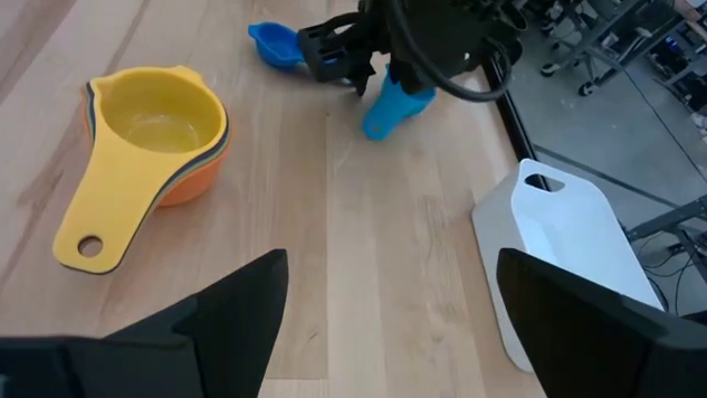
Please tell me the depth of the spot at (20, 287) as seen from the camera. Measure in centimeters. 19.3cm
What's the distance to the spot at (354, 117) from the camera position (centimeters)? 39.9cm
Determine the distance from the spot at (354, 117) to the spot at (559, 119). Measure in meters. 3.143m
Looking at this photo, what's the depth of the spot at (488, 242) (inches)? 14.5in
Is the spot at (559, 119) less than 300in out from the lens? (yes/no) Yes
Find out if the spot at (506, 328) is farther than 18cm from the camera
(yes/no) Yes
